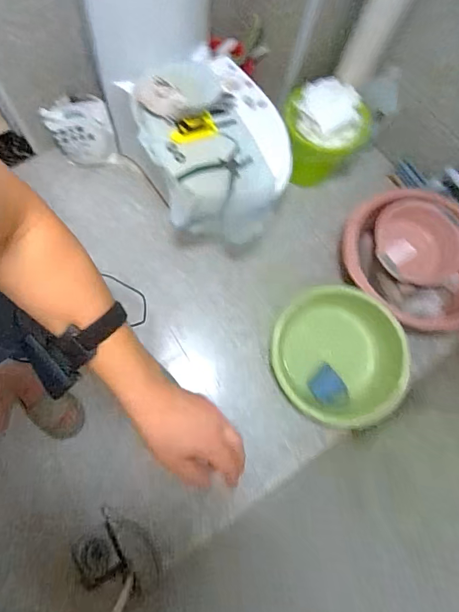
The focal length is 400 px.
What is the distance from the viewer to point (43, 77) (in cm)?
110.6

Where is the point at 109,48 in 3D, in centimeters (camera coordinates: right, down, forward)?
(-33.3, -71.5, 97.2)

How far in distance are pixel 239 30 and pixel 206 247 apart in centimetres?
74.6

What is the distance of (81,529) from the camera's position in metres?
1.125

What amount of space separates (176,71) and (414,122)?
29.89 inches

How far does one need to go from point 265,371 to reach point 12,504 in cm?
74.4

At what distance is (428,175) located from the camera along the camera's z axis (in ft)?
4.205

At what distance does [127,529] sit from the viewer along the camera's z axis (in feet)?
3.709

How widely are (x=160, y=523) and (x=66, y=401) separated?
40.3 cm

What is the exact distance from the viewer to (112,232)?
50.34 inches

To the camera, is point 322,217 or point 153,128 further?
point 322,217

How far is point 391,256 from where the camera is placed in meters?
1.285

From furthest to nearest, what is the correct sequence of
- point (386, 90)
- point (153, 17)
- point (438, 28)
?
point (386, 90)
point (438, 28)
point (153, 17)

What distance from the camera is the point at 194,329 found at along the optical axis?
4.134 feet

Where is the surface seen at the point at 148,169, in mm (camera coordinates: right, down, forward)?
(-287, -483, 1313)

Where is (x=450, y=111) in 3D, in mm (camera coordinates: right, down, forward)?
(645, -585, 1165)

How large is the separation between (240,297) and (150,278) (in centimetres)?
29.4

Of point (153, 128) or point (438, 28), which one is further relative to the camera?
point (438, 28)

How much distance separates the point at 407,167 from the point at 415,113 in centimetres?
16.8

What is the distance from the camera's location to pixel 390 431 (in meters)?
1.189

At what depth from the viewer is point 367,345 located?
1.177 meters

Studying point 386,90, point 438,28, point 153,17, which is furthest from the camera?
point 386,90

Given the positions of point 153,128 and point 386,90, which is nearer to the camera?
point 153,128
